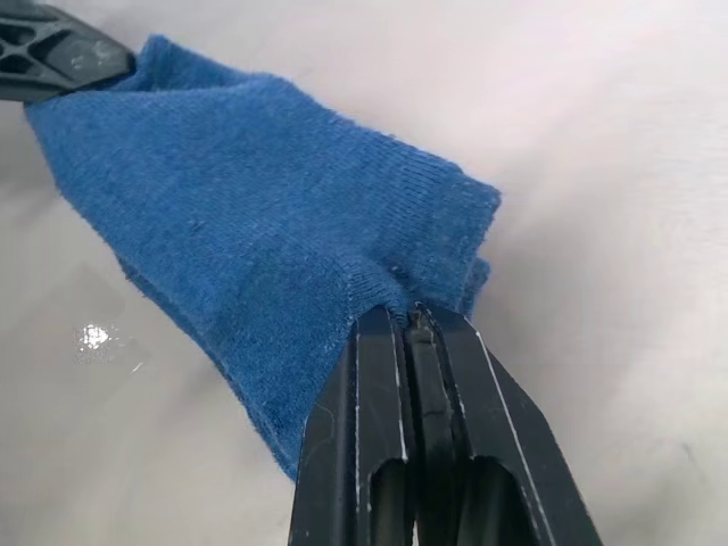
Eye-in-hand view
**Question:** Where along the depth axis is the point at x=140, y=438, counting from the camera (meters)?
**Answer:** Approx. 0.149 m.

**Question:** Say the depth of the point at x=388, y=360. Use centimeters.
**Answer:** Approx. 7.0 cm.

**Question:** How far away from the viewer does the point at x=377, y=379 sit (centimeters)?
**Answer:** Approx. 6.7 cm.

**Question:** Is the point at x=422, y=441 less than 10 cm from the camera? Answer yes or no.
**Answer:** Yes.

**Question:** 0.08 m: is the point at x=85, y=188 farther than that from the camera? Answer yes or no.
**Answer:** Yes.

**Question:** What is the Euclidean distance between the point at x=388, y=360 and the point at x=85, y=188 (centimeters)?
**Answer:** Approx. 11.0 cm.

